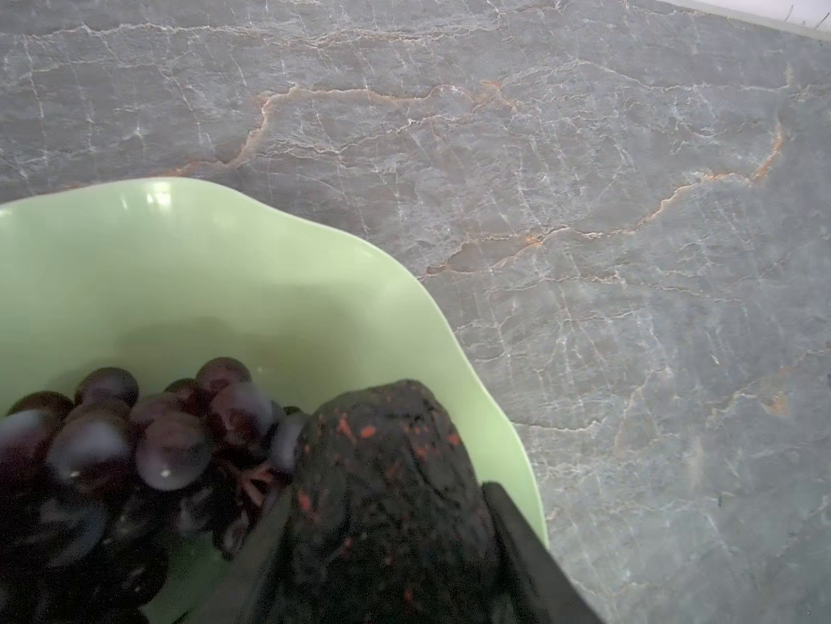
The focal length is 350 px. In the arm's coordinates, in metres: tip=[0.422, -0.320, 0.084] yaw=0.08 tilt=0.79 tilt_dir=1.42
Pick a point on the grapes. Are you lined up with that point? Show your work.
Grapes: pixel (106, 454)
Spot straight below the gripper: (378, 510)
Gap right in the picture ≈ -0.068 m
Gap up in the picture ≈ 0.014 m
Picture right, in the arm's axes = (cos(yaw), sin(yaw)) = (cos(0.08), sin(0.08)) = (0.997, 0.080)
Picture up, in the arm's axes = (-sin(yaw), cos(yaw)) = (-0.080, 0.997)
Move = gap right · picture right + gap up · picture up = -0.068 · (0.997, 0.080) + 0.014 · (-0.080, 0.997) = (-0.069, 0.009) m
Goal = tip + move = (0.422, -0.320) + (-0.069, 0.009) = (0.353, -0.311) m
Length of the move = √((-0.069)² + 0.009²) = 0.070 m
Lined up (within 0.02 m)? 0.070 ≥ 0.02, so no
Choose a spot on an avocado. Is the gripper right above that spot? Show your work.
Avocado: pixel (387, 475)
Spot straight below the gripper: (378, 510)
Gap right in the picture ≈ -0.005 m (as if seen from straight overhead; perspective puts the point's pixel right of the landing spot)
Gap up in the picture ≈ 0.011 m
Picture right, in the arm's axes = (cos(yaw), sin(yaw)) = (cos(0.08), sin(0.08)) = (0.997, 0.080)
Picture up, in the arm's axes = (-sin(yaw), cos(yaw)) = (-0.080, 0.997)
Move = gap right · picture right + gap up · picture up = -0.005 · (0.997, 0.080) + 0.011 · (-0.080, 0.997) = (-0.006, 0.011) m
Goal = tip + move = (0.422, -0.320) + (-0.006, 0.011) = (0.416, -0.309) m
Length of the move = √((-0.006)² + 0.011²) = 0.013 m
Lined up (within 0.02 m)? 0.013 < 0.02, so yes
